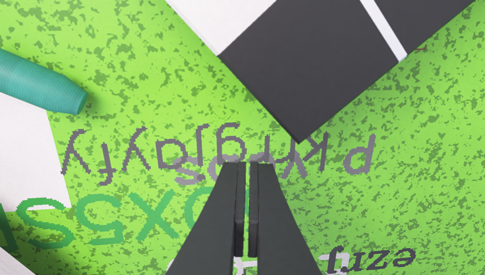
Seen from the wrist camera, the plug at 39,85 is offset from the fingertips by 5.5cm to the left.
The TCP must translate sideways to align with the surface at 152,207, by 3.5cm to the left.
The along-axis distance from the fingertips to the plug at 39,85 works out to 0.6cm.
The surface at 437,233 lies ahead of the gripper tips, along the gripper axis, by 3.0cm.
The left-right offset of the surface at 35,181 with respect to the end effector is 7.1cm to the left.
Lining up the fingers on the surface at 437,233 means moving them 8.1cm to the right and 5.0cm down.
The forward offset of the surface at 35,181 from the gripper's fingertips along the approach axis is 1.1cm.
